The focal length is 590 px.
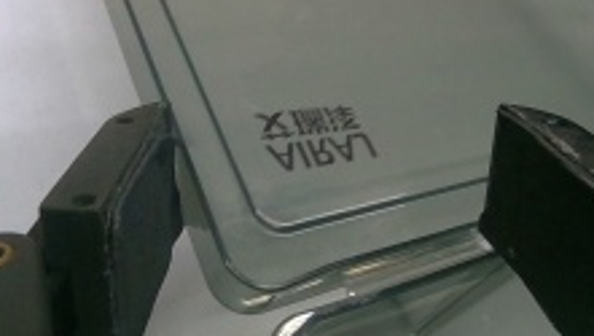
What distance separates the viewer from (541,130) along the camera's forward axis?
0.290 ft

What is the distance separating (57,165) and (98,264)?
0.214 feet

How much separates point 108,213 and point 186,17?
11.7 cm

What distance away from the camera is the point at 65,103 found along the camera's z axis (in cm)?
14.0

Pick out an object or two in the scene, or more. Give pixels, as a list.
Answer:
- clear lid [404,47]

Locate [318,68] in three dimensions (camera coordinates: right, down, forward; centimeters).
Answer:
(0.7, -3.1, 18.2)

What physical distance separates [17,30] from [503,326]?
0.139m

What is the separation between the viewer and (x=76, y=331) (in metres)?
0.075

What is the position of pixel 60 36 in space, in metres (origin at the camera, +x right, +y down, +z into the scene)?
(-0.063, -0.035, 0.152)

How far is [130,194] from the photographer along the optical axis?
0.258ft

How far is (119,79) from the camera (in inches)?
5.89

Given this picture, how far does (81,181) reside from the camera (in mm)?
78

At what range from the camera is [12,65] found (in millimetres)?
141

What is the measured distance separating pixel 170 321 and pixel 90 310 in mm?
47

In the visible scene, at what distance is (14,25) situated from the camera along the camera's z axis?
5.83 inches
